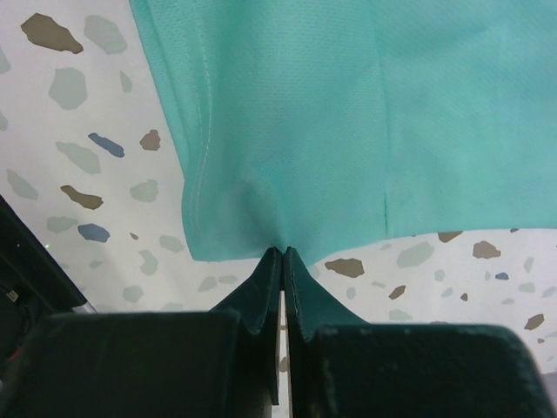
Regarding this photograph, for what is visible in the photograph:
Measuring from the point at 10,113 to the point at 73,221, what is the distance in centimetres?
5.8

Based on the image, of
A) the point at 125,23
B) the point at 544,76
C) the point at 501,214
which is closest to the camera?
the point at 125,23

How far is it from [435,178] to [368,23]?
8.5 cm

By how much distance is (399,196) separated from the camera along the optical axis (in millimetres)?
185

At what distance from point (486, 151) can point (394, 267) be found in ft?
0.284

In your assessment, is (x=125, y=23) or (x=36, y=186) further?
(x=36, y=186)

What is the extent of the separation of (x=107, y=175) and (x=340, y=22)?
4.95 inches

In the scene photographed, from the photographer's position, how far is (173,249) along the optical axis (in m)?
0.194

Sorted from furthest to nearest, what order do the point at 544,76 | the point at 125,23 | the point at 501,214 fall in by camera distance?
the point at 501,214
the point at 544,76
the point at 125,23

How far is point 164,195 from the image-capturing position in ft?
0.570

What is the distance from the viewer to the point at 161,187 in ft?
0.561

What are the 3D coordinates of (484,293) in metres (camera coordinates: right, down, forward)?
(0.141, 0.056, 0.240)

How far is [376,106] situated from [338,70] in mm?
26

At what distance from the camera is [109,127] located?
0.152 metres

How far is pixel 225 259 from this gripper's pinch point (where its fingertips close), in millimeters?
54

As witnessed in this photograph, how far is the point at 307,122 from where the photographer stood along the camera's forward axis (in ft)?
0.504

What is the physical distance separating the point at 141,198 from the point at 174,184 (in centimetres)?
1.9

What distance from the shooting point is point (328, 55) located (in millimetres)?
139

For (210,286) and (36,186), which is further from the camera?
(210,286)

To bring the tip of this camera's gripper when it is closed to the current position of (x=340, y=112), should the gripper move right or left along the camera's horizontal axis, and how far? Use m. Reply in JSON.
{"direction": "right", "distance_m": 0.026}

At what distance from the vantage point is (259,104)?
14.6cm

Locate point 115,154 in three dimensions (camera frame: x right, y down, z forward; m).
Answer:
(-0.079, -0.028, 0.159)

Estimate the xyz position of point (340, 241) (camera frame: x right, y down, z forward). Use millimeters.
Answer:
(32, 16, 197)

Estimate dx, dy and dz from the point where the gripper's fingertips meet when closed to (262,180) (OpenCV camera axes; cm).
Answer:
(-0.9, -3.4, 1.3)

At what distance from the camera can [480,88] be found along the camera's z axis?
0.155 m

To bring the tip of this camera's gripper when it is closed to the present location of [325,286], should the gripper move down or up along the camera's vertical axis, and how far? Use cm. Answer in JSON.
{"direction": "down", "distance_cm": 2.8}

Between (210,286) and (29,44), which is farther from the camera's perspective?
(210,286)
